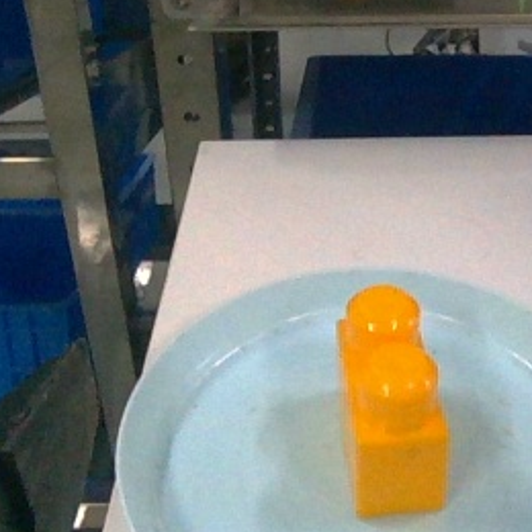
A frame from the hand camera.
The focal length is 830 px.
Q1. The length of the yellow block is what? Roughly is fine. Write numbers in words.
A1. eight centimetres

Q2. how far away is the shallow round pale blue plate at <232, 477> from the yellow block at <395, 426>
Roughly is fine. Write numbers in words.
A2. seven centimetres

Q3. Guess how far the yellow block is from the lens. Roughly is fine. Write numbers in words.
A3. twenty-six centimetres

